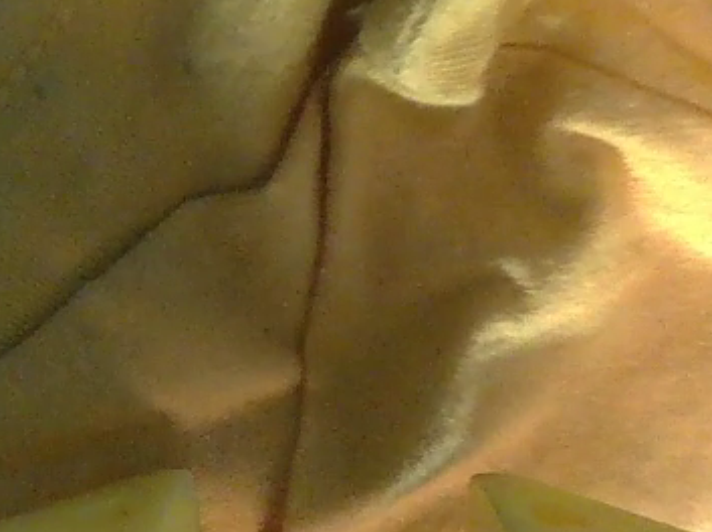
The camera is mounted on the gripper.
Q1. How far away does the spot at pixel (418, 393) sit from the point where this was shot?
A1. 9.5 centimetres

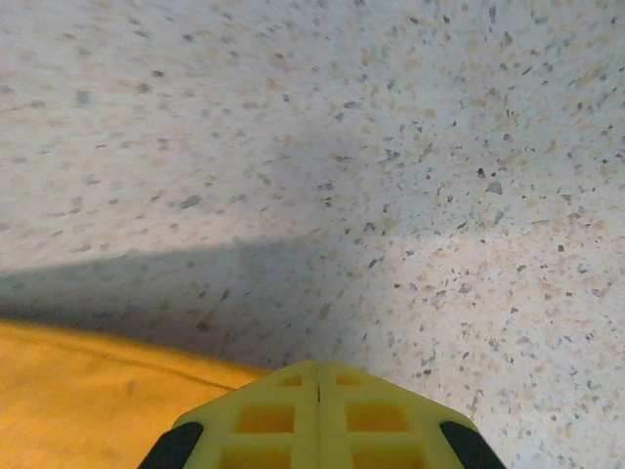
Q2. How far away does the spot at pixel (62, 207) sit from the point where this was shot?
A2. 12.7 centimetres

